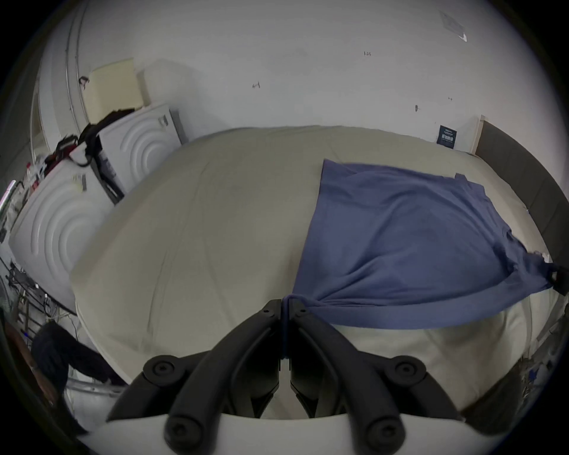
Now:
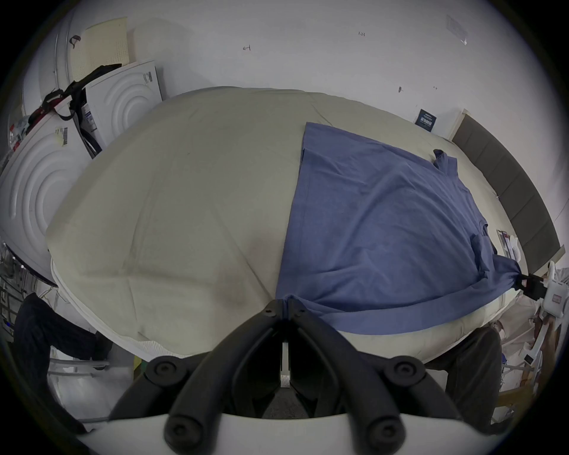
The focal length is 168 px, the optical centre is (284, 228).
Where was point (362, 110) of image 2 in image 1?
[383, 139]
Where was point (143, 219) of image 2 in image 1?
[159, 299]
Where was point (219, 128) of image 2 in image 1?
[231, 187]
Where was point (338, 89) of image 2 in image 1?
[354, 117]
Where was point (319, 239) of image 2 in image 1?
hidden
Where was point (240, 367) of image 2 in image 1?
on the gripper
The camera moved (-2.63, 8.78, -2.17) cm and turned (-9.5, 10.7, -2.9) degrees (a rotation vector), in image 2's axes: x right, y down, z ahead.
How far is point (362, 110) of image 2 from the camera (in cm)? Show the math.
In image 1: (383, 139)
Lens distortion: too large to triangulate
Estimated depth ≈ 61.7 cm
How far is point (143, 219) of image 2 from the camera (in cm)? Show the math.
In image 1: (159, 299)
Lens distortion: too large to triangulate
Estimated depth ≈ 20.8 cm
